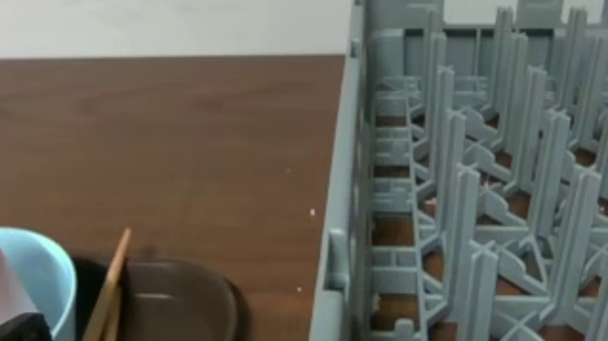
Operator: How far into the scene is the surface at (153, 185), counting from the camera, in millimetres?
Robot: 440 mm
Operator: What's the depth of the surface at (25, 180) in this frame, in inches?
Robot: 17.9 in
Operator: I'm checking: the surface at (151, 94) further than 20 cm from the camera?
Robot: Yes
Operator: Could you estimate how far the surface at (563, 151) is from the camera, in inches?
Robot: 12.2 in
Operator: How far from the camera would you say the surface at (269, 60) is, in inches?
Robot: 24.1 in
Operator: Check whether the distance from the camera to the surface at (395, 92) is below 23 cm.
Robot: No
